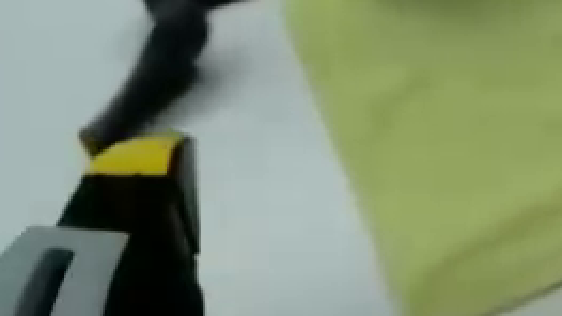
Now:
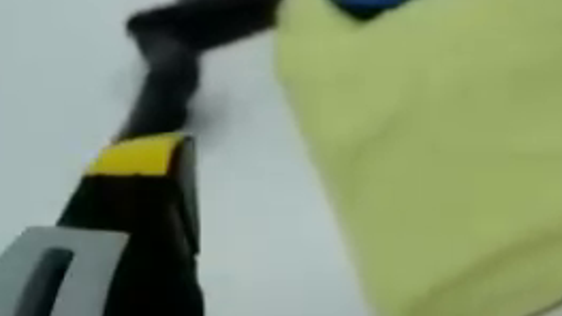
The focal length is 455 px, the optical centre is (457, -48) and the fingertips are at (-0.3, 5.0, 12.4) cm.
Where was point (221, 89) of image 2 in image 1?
[231, 46]
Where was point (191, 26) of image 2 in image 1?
out of view
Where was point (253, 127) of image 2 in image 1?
[263, 85]
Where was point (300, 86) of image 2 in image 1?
[313, 46]
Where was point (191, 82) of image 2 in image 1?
[199, 39]
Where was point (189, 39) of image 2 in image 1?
out of view
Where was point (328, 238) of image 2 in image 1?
[340, 202]
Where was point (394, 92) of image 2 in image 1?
[410, 55]
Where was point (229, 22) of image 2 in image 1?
out of view
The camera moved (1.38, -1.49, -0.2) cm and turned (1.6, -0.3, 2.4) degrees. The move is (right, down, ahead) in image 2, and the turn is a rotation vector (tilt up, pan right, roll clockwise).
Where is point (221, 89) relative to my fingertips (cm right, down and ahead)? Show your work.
In image 1: (231, 46)
Lens distortion: too large to triangulate
Estimated depth: about 25.2 cm
Right of the camera: about -15.0 cm
Down from the camera: about 8.7 cm
Offset = (right, down, depth) - fingertips = (-15.0, 8.7, 25.2) - (-0.3, 5.0, 12.4) = (-14.7, 3.7, 12.8) cm
Between the fingers? no
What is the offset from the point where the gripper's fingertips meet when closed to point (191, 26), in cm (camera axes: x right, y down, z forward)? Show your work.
In image 1: out of view, so can't triangulate
Estimated depth: about 26.2 cm
Right of the camera: about -17.7 cm
Down from the camera: about 4.9 cm
Offset = (right, down, depth) - fingertips = (-17.7, 4.9, 26.2) - (-0.3, 5.0, 12.4) = (-17.4, -0.1, 13.8) cm
Between the fingers? no
